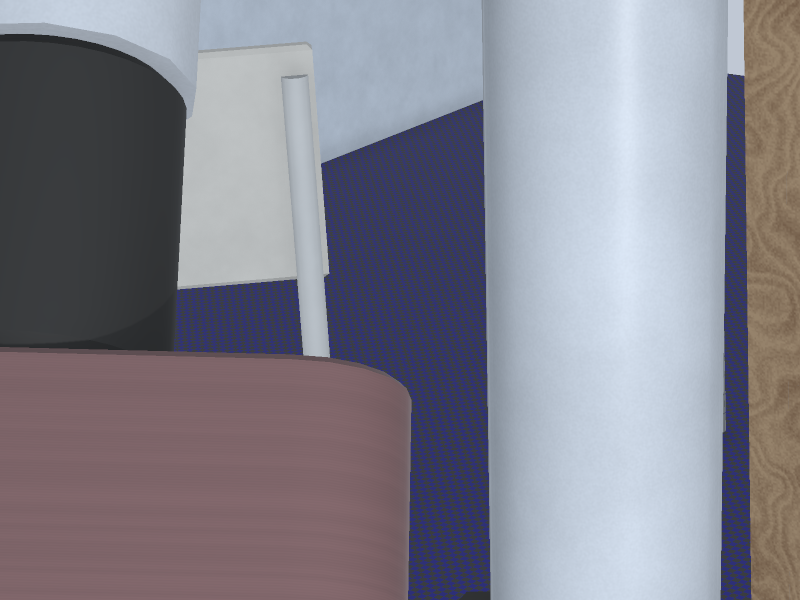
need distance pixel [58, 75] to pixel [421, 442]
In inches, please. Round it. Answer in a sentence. In the real scene, pixel [58, 75] and pixel [421, 442] are separated by 125 inches, point to point.
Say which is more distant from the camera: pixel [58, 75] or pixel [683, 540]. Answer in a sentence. For pixel [58, 75] versus pixel [683, 540], the deeper object is pixel [683, 540].
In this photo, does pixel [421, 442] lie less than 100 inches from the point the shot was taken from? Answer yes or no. no
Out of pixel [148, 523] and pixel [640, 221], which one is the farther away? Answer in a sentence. In terms of distance to the camera, between pixel [148, 523] and pixel [640, 221] the larger belongs to pixel [640, 221].
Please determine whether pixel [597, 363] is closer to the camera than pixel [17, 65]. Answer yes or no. no
